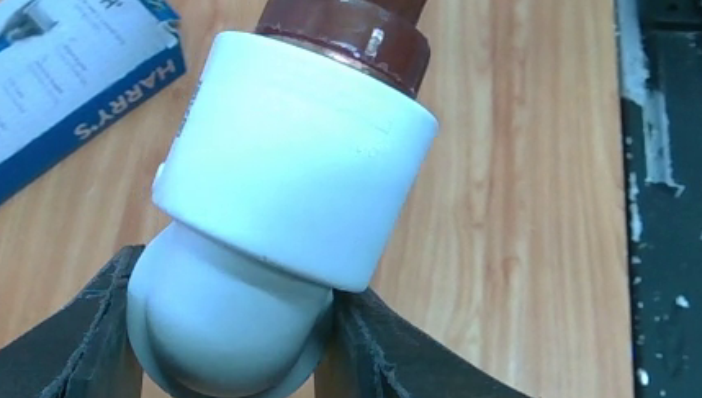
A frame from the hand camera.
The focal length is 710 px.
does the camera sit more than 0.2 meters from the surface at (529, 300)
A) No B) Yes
B) Yes
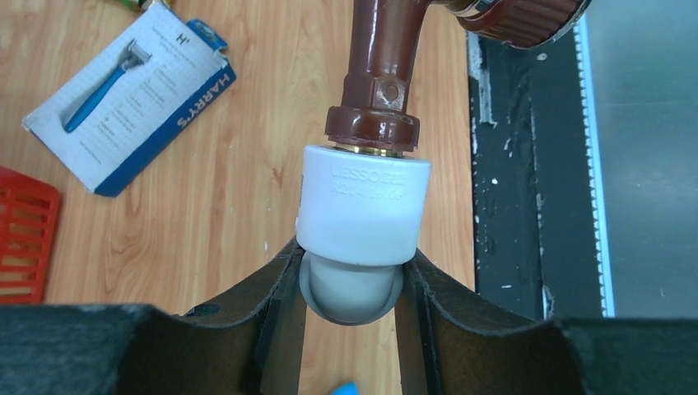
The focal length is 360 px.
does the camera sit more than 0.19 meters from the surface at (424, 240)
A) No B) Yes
B) Yes
